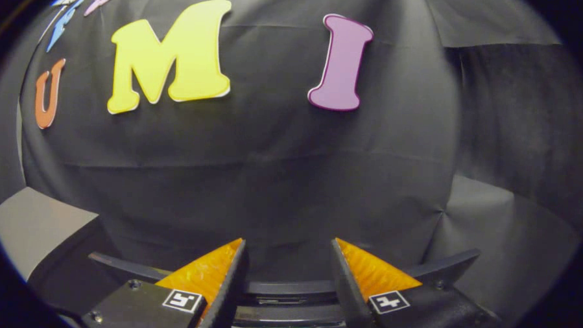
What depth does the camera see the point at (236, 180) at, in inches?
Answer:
Looks like 19.1 in.
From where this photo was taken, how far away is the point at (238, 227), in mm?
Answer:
It's about 525 mm away.
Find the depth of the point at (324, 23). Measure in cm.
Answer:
Roughly 36.7 cm.
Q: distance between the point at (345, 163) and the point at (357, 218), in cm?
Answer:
Somewhere around 18.1 cm.
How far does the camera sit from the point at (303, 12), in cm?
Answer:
I'd estimate 35.6 cm.
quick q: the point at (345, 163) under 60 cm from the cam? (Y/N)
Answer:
Y.
